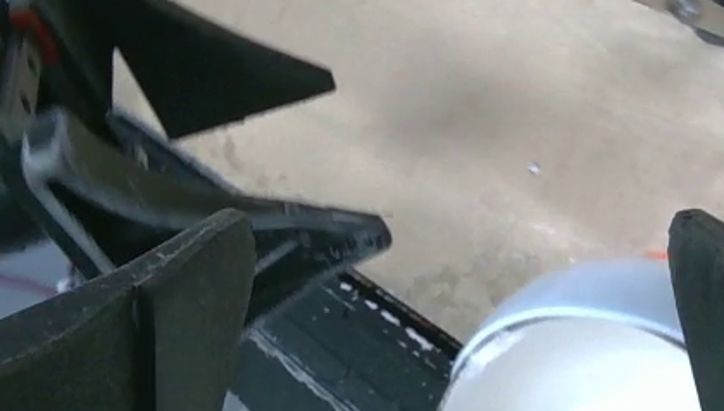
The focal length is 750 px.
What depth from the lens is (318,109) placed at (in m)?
0.437

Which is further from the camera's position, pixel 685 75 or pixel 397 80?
pixel 397 80

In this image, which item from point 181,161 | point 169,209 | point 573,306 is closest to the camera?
point 573,306

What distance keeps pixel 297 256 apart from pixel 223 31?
0.111m

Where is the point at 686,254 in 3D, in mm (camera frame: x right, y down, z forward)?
(61, 9, 134)

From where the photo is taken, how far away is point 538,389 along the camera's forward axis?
0.233 meters

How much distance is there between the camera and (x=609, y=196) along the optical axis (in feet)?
1.016

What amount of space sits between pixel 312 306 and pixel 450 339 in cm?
9.8

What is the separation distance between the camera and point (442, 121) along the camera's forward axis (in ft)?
1.221

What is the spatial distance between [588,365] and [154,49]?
0.678 ft

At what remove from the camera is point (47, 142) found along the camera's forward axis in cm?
19.8

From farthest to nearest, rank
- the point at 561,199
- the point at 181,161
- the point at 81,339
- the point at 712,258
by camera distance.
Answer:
the point at 181,161 > the point at 561,199 > the point at 712,258 > the point at 81,339

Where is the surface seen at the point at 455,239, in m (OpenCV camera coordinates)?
(0.047, 0.016, 0.370)

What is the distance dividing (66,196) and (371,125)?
221 mm

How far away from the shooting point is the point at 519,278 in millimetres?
346

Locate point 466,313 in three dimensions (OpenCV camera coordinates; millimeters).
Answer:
(52, 53, 369)

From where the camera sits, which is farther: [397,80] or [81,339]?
[397,80]

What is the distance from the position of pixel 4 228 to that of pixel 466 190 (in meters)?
0.196

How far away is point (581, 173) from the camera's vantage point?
0.318 m

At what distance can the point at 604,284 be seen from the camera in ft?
0.681

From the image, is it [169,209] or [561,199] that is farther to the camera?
[561,199]

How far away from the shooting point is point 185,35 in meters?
0.309

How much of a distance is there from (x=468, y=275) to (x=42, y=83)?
0.668 ft
